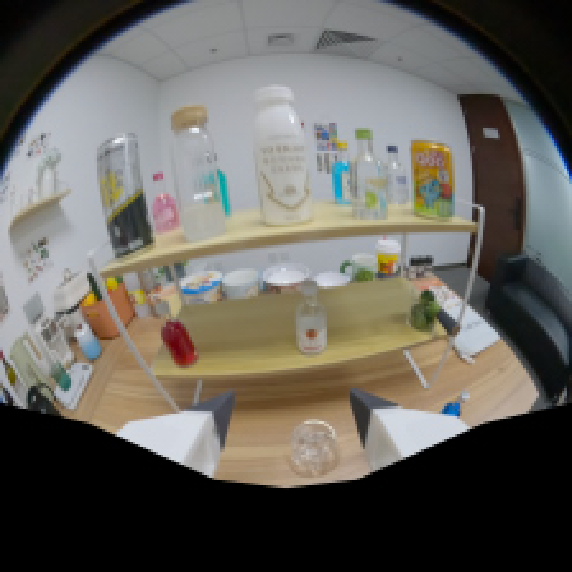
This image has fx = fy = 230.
**Question:** Which is the more distant of the point at (264, 353) and the point at (157, 343)?
**Answer:** point at (157, 343)

**Question:** How far back from the lens is the point at (404, 228), in centimetres? Just the number.
**Answer:** 19.4

**Question:** Which is the far one, the point at (151, 351) or the point at (340, 453)?
**Answer:** point at (151, 351)

**Question:** Depth reading at the point at (246, 317), in centimetres? Just the number.
**Answer:** 38.0

